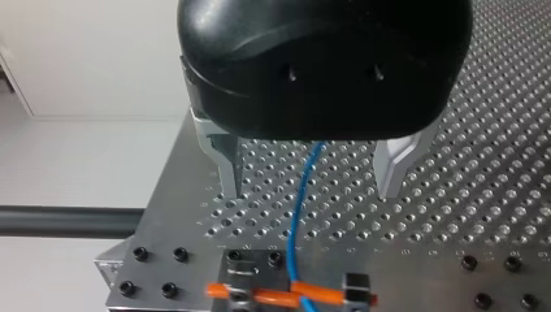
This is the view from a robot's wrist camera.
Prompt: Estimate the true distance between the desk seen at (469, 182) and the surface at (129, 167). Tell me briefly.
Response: Close to 1.298 meters.

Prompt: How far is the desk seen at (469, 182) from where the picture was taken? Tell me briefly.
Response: It's about 0.353 meters away.

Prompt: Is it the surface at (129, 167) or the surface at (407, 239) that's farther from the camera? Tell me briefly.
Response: That's the surface at (129, 167).

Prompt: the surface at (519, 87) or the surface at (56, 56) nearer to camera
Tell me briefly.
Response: The surface at (519, 87) sits closer.

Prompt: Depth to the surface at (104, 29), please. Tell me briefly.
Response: Maybe 1.391 meters.

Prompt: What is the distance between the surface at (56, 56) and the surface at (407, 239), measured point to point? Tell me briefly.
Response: Just about 1.558 meters.

